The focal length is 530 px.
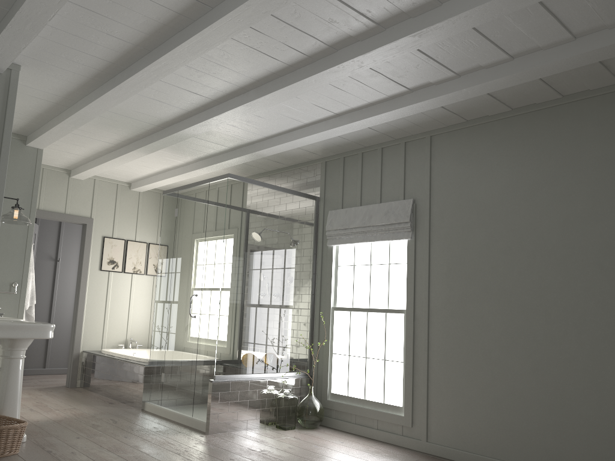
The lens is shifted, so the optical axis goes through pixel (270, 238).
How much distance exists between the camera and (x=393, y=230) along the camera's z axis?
16.1 feet

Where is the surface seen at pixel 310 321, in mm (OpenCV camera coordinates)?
(423, 867, 5569)

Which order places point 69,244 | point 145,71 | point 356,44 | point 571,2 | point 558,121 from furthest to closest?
1. point 69,244
2. point 558,121
3. point 145,71
4. point 356,44
5. point 571,2

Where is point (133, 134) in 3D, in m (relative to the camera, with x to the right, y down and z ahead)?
(-1.38, -1.05, 5.35)

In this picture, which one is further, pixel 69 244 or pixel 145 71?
pixel 69 244

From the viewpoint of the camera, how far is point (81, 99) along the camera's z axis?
14.7ft

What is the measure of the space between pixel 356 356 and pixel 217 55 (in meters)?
3.05

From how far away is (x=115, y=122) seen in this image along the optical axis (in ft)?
16.5

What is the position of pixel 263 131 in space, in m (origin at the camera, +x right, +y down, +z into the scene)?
(-0.07, -1.02, 5.03)

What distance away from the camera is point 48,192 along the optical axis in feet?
22.1

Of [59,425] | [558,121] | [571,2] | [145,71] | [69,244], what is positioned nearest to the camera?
[571,2]

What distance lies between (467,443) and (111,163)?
462cm

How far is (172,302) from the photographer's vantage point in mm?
5459

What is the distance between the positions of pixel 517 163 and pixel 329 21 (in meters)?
2.01

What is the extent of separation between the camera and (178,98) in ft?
14.3

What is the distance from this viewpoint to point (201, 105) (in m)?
4.48

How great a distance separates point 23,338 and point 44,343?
4217mm

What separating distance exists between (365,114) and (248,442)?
2.88 m

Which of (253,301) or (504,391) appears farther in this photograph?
(253,301)

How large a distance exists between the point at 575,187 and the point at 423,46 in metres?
1.64

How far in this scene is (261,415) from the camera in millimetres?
5011

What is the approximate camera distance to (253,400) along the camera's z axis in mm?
4964
